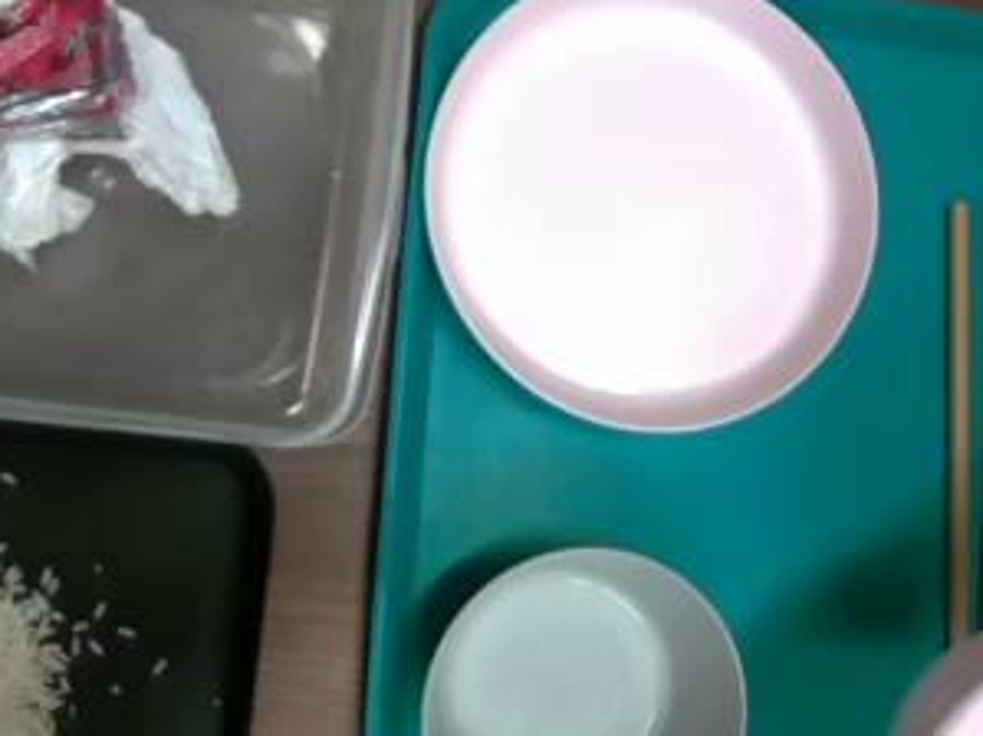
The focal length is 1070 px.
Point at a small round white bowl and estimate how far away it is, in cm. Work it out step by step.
Pixel: (583, 717)
Edges: (425, 716), (744, 716)
Span in pixels = 744 − 425 = 319 px
Real span ≈ 12.3 cm
Depth = focal length × real span / span in pixels = 1070 × 12.3 / 319 = 41.3 cm
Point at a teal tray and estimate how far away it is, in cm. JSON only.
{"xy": [780, 504], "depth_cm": 44.9}
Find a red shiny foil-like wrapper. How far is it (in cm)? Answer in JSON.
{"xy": [27, 77], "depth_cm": 36.3}
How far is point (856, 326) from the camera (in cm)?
45.7
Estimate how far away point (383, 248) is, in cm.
33.6
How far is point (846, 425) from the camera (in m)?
0.455
